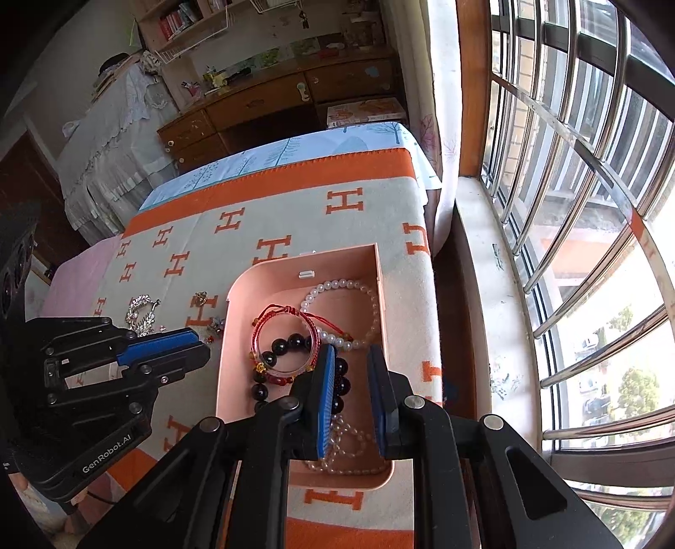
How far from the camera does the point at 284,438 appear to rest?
0.07 m

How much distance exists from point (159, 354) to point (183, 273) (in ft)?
0.79

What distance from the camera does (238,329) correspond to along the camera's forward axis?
0.21 meters

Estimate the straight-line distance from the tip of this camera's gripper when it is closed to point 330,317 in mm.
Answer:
110

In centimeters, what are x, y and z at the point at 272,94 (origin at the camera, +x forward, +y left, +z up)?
(82.9, 31.5, 81.3)

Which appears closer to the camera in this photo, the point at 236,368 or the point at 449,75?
the point at 236,368

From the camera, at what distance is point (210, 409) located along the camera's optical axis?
0.21m

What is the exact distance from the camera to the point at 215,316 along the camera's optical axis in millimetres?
268

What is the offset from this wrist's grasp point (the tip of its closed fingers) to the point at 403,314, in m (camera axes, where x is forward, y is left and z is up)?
(0.098, -0.048, 0.014)

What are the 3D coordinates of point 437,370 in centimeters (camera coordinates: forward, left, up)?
(19.8, -7.3, -6.7)

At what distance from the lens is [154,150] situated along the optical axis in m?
1.00

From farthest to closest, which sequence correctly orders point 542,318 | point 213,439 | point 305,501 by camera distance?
point 542,318
point 305,501
point 213,439

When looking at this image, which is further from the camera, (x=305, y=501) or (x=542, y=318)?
(x=542, y=318)

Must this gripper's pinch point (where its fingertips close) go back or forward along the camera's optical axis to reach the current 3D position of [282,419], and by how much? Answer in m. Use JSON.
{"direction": "back", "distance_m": 0.057}

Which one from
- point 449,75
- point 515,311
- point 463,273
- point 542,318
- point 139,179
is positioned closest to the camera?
point 449,75

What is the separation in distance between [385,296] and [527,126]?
56.0 cm

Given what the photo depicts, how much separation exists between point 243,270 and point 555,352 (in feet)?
2.08

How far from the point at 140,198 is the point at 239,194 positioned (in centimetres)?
145.4

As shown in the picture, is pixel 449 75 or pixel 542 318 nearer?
pixel 449 75

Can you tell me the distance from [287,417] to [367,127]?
1.645ft

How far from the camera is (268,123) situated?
98.0 cm

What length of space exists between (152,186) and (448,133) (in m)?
1.50

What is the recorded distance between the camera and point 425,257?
0.26 m

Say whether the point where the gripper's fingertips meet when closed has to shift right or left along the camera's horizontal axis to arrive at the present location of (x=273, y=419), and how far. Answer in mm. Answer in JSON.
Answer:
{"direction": "left", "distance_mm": 24}

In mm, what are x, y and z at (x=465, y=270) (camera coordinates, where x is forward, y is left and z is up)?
(724, -352, 56)

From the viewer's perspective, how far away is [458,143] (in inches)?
22.66

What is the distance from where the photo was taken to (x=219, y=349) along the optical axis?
245 millimetres
